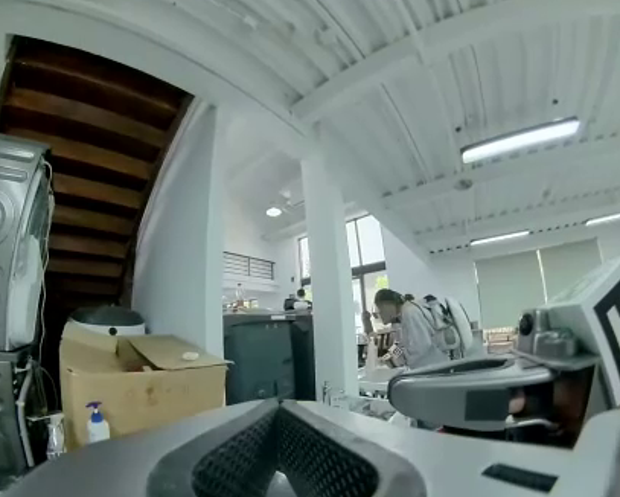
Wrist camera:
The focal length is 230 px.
Input: Which has the larger depth value, the surface at (483, 264) or the surface at (147, 150)?
Output: The surface at (483, 264).
Input: Depth comparison between the surface at (302, 476) and the surface at (326, 305): which is farther?
Output: The surface at (326, 305).
Input: How far away does the surface at (192, 148) sit from the point where this was shot?
Output: About 1.52 m.
Input: Is it the surface at (399, 235) or the surface at (115, 136) that's closer to the camera?
Output: The surface at (115, 136).
